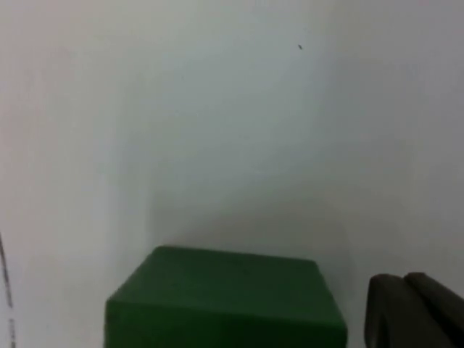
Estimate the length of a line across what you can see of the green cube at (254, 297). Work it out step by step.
Real span ≈ 5.3 cm
Edge pixels: (110, 297), (332, 297)
Span in pixels = 332 − 110 = 222 px
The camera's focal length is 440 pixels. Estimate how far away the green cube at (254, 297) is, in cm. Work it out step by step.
Distance from the camera = focal length × real span ÷ span in pixels = 440 × 5.3 ÷ 222 = 10.5 cm
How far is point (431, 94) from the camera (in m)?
0.137
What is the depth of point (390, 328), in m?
0.093
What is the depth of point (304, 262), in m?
0.139
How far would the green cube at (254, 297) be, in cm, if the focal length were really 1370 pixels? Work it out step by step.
Distance from the camera = focal length × real span ÷ span in pixels = 1370 × 5.3 ÷ 222 = 32.7 cm
